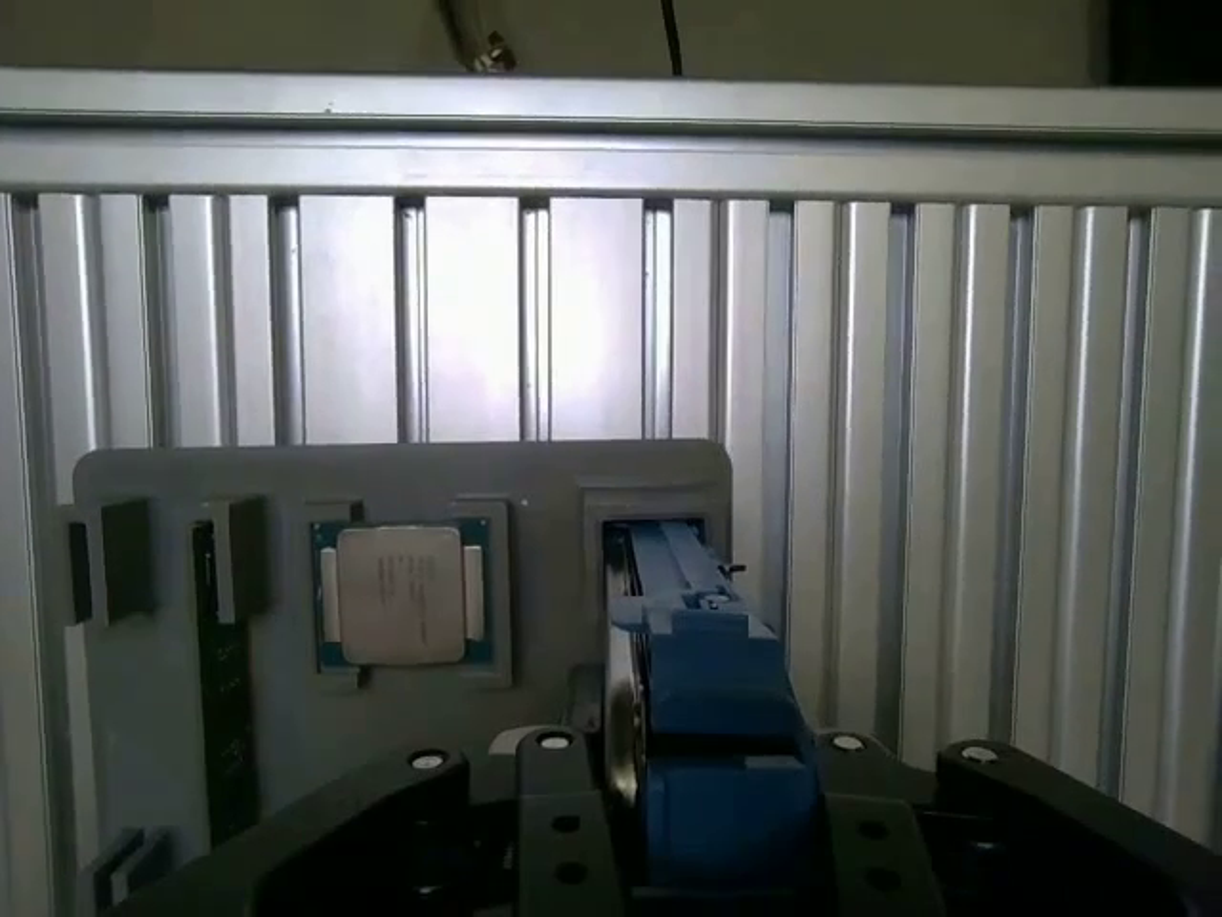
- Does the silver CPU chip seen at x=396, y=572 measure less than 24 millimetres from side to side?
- No
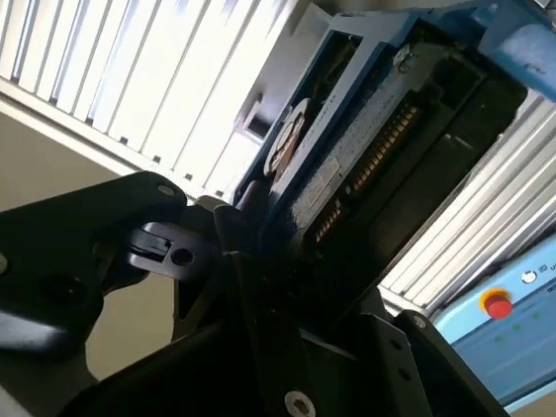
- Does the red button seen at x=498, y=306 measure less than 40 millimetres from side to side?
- Yes
